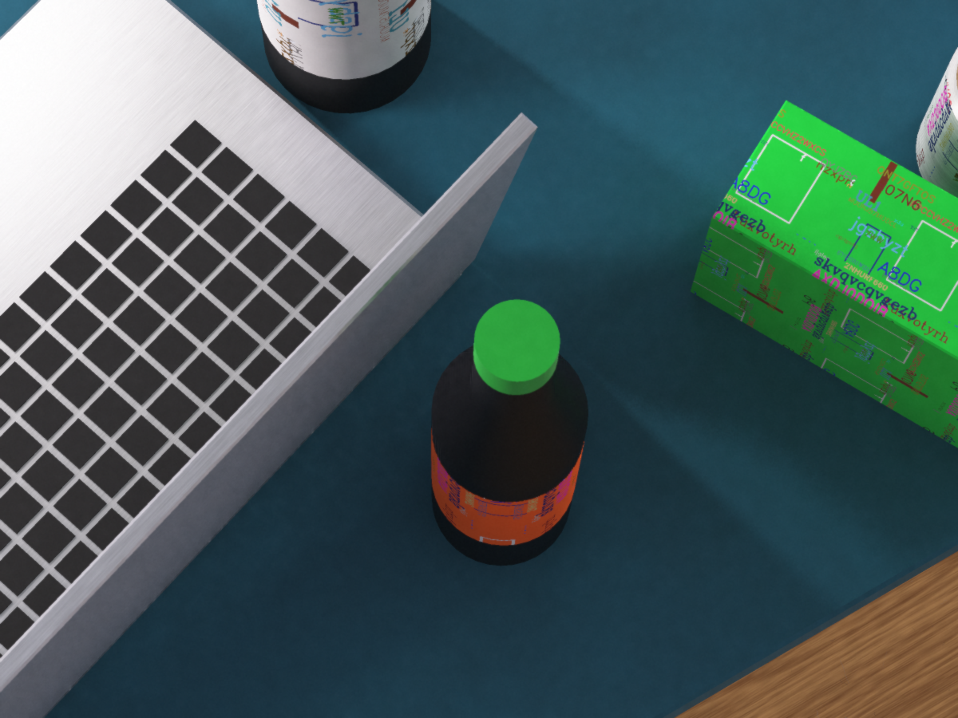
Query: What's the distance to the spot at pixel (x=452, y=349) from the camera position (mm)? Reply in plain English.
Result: Maybe 1187 millimetres.
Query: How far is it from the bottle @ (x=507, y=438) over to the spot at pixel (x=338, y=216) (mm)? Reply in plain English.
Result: Straight line: 223 millimetres.
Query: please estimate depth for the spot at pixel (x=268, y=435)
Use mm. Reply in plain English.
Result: I'd estimate 1027 millimetres.
